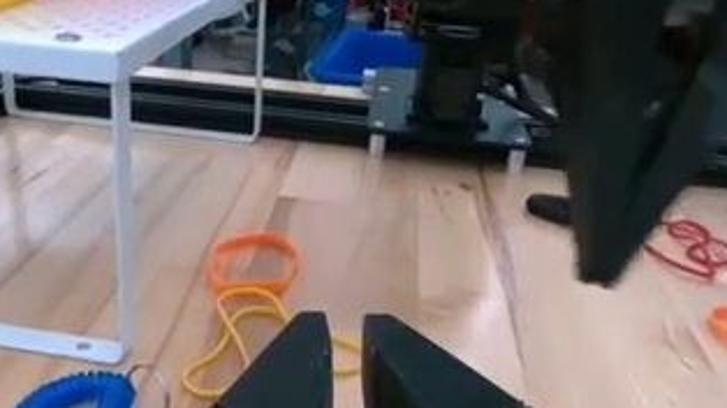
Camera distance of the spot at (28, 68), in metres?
About 0.26 m.
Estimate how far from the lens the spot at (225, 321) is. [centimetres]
About 35 cm.
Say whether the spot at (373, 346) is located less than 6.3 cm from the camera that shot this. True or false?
False.
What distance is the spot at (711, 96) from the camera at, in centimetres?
About 19 cm.
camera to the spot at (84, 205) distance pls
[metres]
About 0.46 m.
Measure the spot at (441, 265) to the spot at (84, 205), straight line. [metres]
About 0.22 m.
